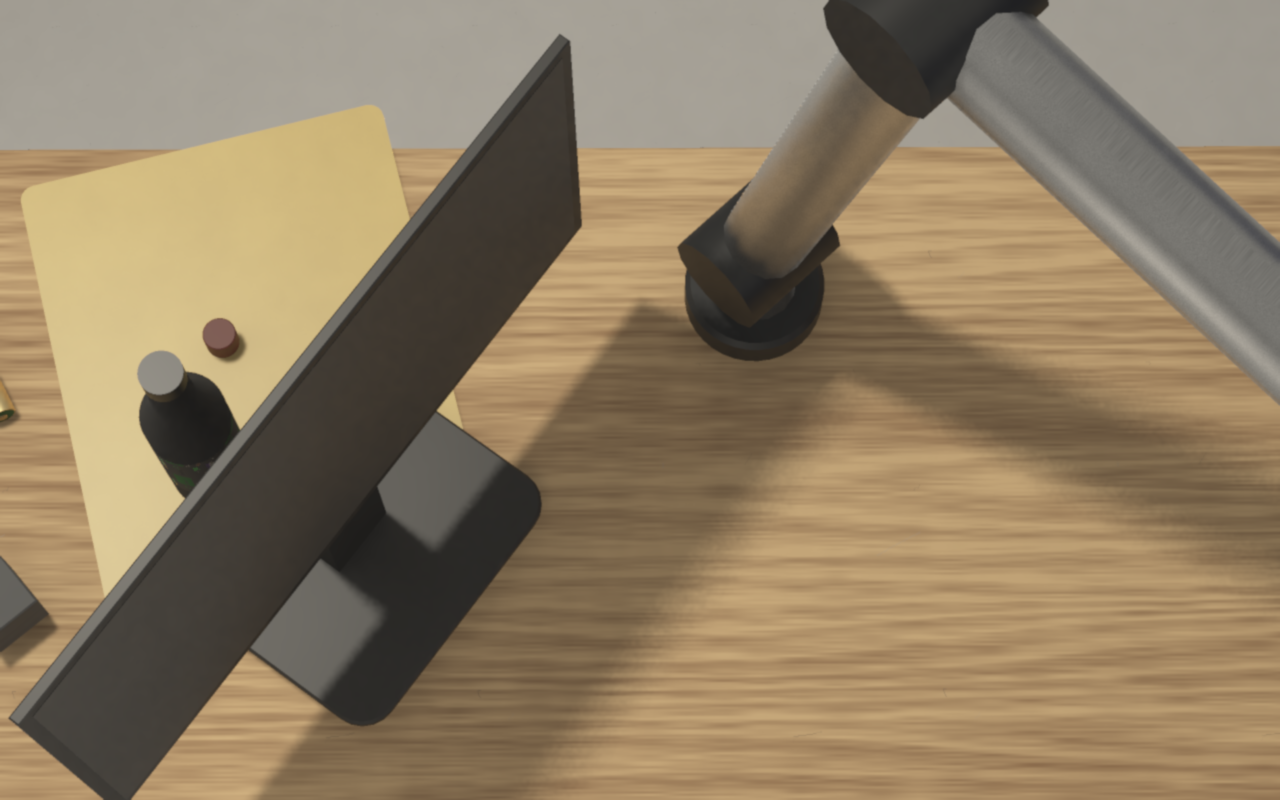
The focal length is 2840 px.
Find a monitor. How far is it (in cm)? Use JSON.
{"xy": [330, 476], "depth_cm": 181.0}
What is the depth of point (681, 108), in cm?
307.8
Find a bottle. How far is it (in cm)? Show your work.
Position in the image: (183, 418)
Endpoints: (146, 438), (221, 392)
Size in the image = √((221 - 146)² + (438 - 392)²) = 88 px
Real size ≈ 5.9 cm
Distance from the camera = focal length × real size / size in the image = 2840 × 5.9 / 88 = 190.4 cm
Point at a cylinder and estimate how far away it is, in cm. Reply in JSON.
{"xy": [221, 338], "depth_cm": 206.9}
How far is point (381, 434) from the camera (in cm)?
185.6
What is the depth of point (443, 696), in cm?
201.5
